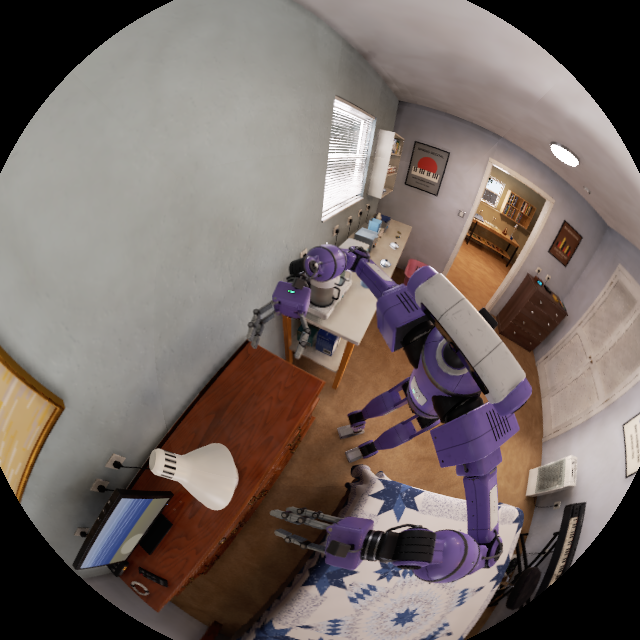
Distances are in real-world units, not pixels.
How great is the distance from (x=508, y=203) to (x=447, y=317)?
6295mm

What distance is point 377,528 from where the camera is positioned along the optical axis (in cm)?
65.0

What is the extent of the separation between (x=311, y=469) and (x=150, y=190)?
1.763 meters

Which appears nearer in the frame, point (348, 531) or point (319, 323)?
point (348, 531)

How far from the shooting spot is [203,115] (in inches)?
13.04

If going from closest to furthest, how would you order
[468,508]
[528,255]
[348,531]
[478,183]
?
[348,531]
[468,508]
[478,183]
[528,255]

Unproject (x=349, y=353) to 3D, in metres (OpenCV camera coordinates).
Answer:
(0.184, 0.209, 1.304)

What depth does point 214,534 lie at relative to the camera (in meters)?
0.451

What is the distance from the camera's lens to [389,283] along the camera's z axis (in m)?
0.688

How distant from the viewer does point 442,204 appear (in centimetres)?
214.5

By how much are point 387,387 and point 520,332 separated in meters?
2.397

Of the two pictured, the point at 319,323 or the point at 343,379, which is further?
the point at 343,379

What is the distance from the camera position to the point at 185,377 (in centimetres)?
77.5

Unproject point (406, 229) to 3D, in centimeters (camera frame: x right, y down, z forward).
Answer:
(110.3, -115.4, 238.3)

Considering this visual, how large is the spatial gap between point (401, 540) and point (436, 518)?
3.243 ft

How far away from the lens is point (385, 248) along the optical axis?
76.29 inches

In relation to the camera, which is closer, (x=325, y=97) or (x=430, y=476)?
(x=325, y=97)

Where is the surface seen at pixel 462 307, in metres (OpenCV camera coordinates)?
(0.260, -0.023, 0.326)

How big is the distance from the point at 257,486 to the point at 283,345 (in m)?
1.164

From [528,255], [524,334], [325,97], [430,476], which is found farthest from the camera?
[524,334]

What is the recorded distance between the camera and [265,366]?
1008 mm

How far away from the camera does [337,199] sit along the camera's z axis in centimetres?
149.8

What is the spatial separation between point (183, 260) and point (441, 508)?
5.408ft
